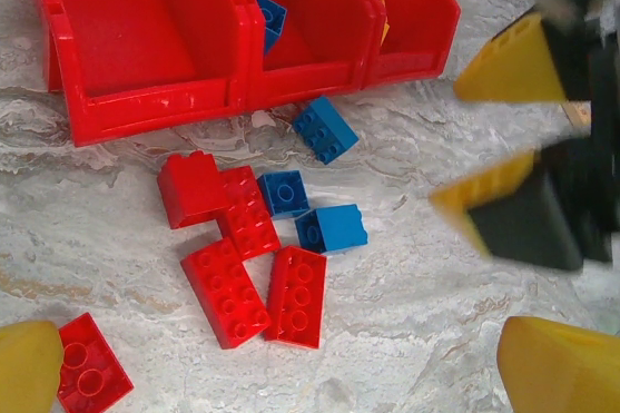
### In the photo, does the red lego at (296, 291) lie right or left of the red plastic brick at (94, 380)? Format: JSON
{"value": "right"}

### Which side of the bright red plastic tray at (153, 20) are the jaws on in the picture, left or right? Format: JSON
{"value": "right"}

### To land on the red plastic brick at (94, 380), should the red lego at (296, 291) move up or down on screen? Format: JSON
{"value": "down"}

